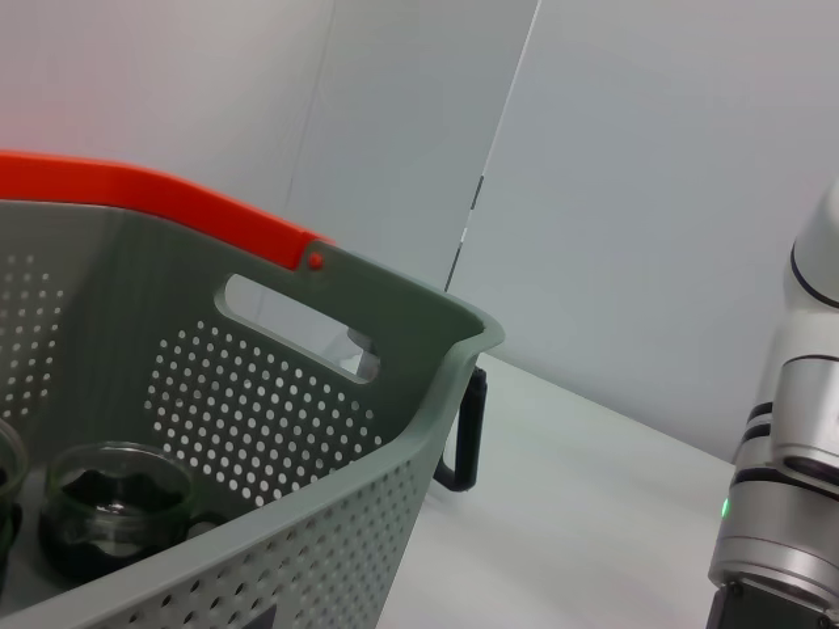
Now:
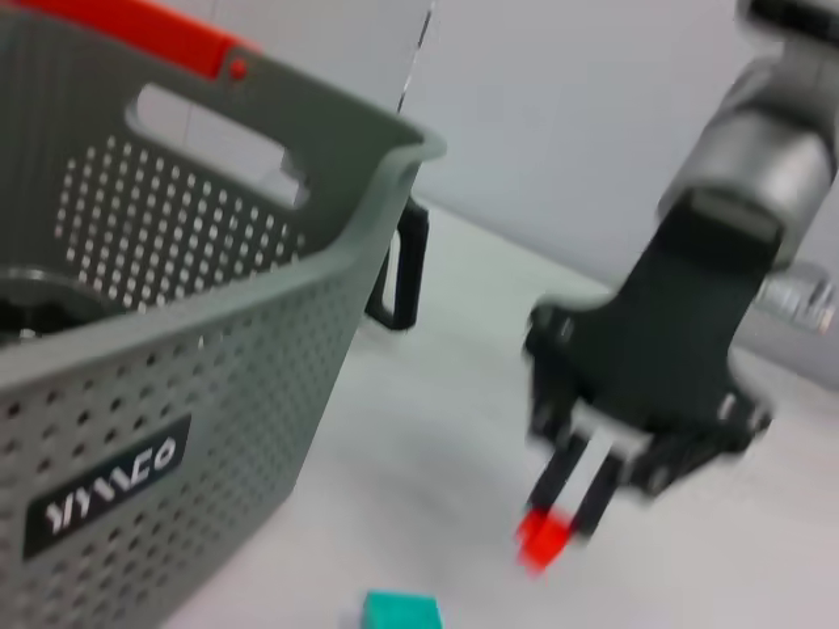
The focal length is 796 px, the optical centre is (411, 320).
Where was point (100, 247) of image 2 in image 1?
[185, 419]
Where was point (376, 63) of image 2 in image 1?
[433, 226]
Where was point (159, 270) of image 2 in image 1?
[237, 442]
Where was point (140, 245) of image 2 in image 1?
[221, 418]
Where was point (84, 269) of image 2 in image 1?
[169, 440]
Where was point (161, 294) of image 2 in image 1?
[239, 464]
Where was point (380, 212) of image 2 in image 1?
[446, 400]
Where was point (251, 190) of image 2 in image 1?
[324, 368]
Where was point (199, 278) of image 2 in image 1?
[274, 449]
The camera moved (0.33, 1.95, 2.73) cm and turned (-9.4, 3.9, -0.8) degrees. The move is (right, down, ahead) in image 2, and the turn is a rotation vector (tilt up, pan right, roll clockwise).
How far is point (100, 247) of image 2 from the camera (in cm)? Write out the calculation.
Match in image 1: (185, 419)
Lens distortion: small
Without the rotation = (185, 419) rotated by (9.4, -3.9, 0.8) degrees = (126, 285)
Parallax in y = 285 - 247 = 38 px
Pixels from centre = 285 - 320 = -35 px
Depth = (focal length * move down - pixels from centre * move ahead) / parallax = (796 * 1.95 - (-35) * 2.73) / 38 = (1552.2 - (-95.55)) / 38 = 1647.75 / 38 = 43.4 cm
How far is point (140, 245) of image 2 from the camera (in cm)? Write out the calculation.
Match in image 1: (221, 418)
Lens distortion: small
Without the rotation = (221, 418) rotated by (9.4, -3.9, 0.8) degrees = (164, 284)
Parallax in y = 284 - 245 = 39 px
Pixels from centre = 284 - 320 = -36 px
Depth = (focal length * move down - pixels from centre * move ahead) / parallax = (796 * 1.95 - (-36) * 2.73) / 39 = (1552.2 - (-98.28)) / 39 = 1650.48 / 39 = 42.3 cm
